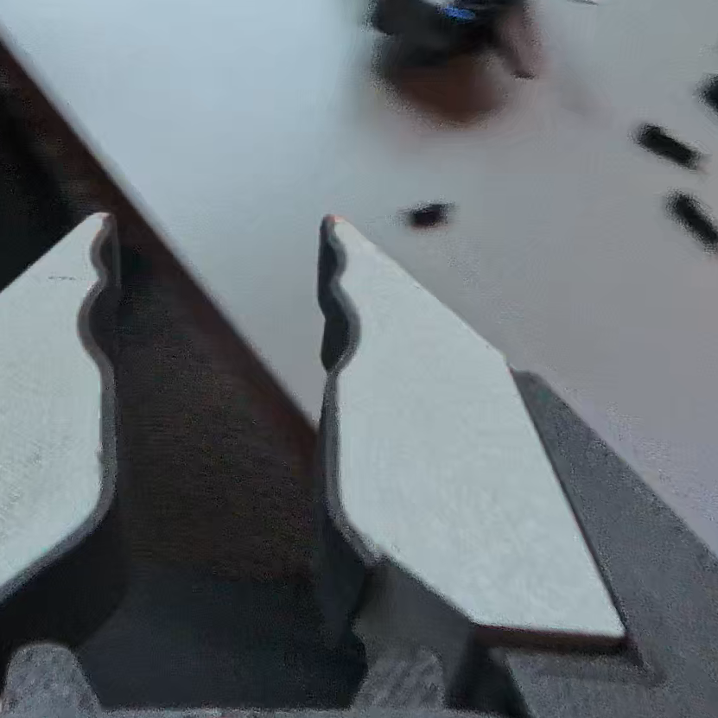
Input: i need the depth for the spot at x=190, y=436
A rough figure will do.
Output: approximately 35in
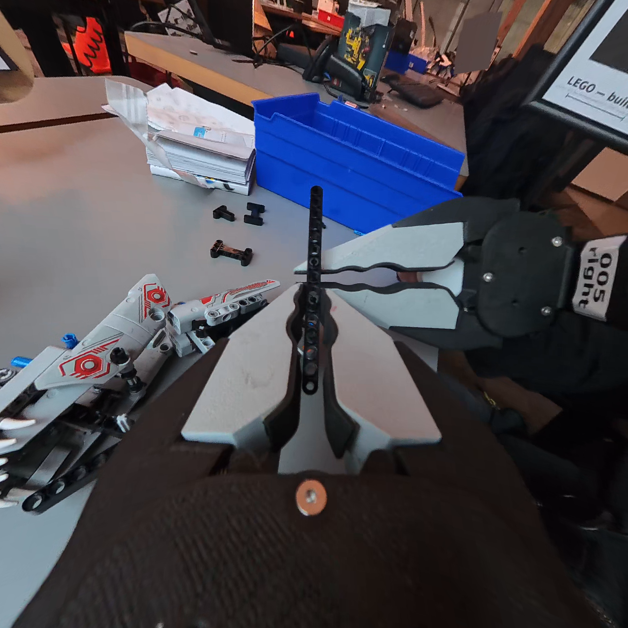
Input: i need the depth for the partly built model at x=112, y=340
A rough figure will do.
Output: approximately 5in
